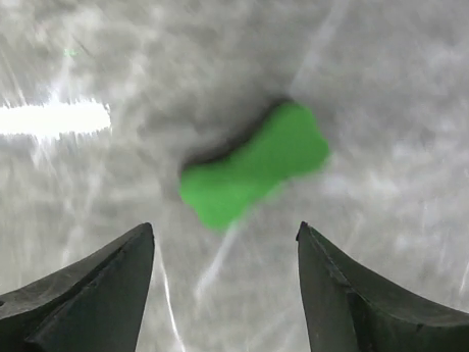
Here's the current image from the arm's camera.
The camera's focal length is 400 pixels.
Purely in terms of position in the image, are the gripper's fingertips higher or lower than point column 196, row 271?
higher
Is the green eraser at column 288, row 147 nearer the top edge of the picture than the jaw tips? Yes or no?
yes
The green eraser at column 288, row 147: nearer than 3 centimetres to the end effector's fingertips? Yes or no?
no
